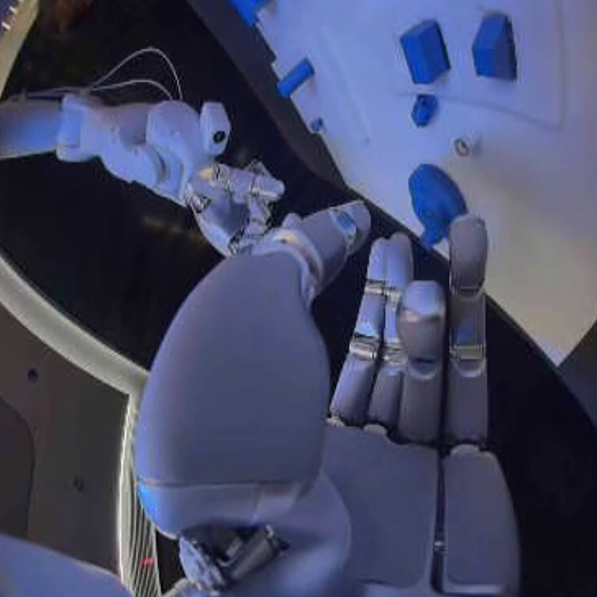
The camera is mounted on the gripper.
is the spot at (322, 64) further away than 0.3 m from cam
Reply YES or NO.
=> NO
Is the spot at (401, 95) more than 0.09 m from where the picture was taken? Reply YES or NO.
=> YES
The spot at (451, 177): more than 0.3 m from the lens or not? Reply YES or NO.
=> NO
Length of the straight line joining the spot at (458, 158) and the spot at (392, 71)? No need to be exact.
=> My estimate is 0.06 m.
